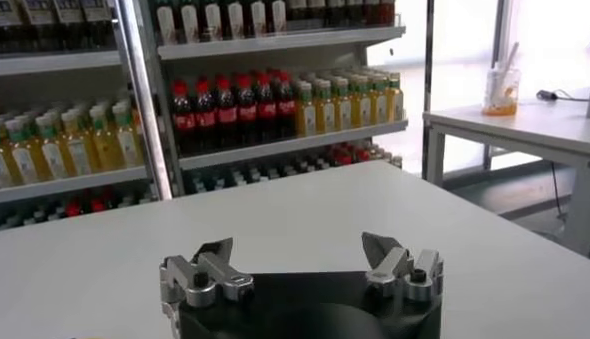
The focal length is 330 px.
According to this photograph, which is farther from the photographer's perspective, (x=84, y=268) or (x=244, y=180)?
(x=244, y=180)

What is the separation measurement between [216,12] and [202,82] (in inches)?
8.87

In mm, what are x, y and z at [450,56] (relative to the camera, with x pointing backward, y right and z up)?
(-2028, 947, 688)

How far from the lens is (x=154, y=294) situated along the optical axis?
0.366 metres

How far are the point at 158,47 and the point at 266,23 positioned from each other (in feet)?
1.205

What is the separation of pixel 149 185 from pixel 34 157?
0.384m

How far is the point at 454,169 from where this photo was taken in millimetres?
2349

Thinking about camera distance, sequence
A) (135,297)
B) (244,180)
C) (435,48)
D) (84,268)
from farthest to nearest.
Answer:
(435,48) > (244,180) > (84,268) > (135,297)

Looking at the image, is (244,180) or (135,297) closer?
(135,297)

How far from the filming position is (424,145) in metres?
1.273

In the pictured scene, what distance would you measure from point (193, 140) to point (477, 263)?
95.4 cm

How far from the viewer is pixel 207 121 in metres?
1.112

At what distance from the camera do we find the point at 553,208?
1.630 metres

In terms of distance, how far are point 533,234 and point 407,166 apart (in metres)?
1.652

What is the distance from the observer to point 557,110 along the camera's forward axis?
1024 millimetres

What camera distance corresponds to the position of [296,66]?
4.919 feet

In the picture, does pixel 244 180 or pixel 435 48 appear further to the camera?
pixel 435 48

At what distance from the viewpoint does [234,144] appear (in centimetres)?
116.7

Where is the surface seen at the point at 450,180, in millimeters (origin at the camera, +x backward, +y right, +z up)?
(-2319, 1083, -77)

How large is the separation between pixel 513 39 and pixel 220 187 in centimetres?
213.6

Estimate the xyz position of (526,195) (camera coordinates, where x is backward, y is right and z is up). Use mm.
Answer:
(-2146, 1497, -169)

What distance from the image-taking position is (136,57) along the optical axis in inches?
35.01

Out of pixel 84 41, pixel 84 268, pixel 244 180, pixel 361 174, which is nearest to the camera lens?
pixel 84 268
